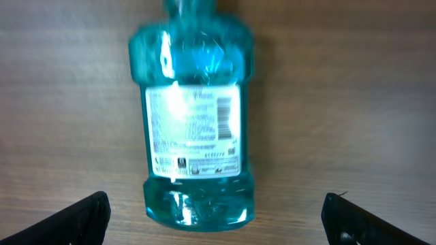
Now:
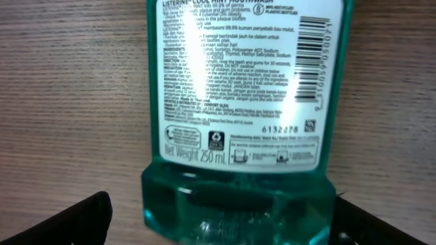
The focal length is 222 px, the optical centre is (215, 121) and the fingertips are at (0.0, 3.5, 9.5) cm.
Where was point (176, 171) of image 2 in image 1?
[162, 181]
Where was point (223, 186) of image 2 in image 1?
[188, 187]
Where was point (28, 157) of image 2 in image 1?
[44, 170]
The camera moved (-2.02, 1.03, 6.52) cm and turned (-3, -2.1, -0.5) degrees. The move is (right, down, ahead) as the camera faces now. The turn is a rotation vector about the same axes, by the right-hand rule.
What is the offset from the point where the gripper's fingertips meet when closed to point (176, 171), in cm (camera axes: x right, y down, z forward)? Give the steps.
In image 1: (162, 181)
Lens distortion: too large to triangulate
Depth by eye: about 7.5 cm
Right of the camera = (x - centre x) * depth / focal length = (176 - 215) * 7.5 / 222 = -1.3 cm
Down from the camera = (y - centre y) * depth / focal length = (171 - 121) * 7.5 / 222 = 1.7 cm
From the fingertips = (right, down, depth) - fingertips = (-1.3, 1.7, 7.5) - (0.0, 3.5, 9.5) = (-1.3, -1.8, -2.0) cm
Between the fingers? no
